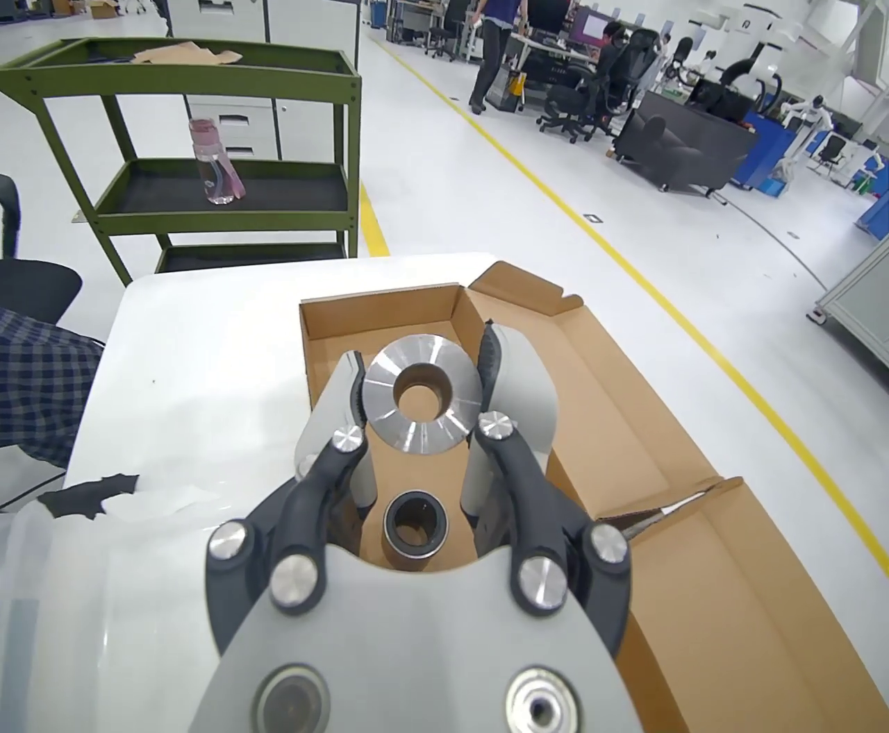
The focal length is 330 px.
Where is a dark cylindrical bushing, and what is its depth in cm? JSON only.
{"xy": [414, 525], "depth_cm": 30.0}
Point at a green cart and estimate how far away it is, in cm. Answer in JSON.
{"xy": [227, 223], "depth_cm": 83.7}
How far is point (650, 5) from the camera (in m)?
3.80
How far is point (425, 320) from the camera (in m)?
0.47
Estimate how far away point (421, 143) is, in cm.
245.2
